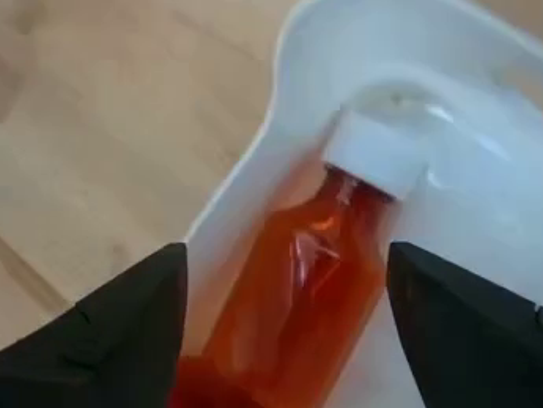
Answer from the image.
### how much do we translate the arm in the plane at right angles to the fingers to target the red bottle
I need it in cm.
right: 1 centimeter, then down: 3 centimeters

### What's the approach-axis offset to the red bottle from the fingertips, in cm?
4 centimeters

